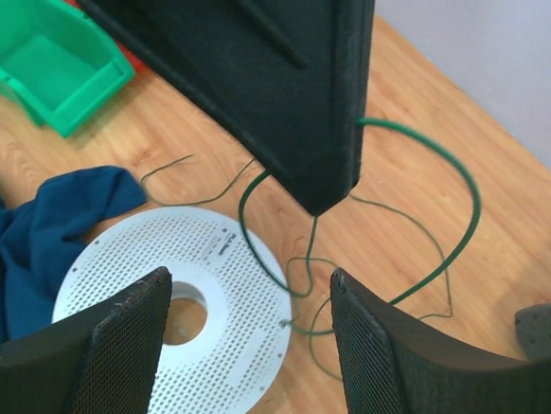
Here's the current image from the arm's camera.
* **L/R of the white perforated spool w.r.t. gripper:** left
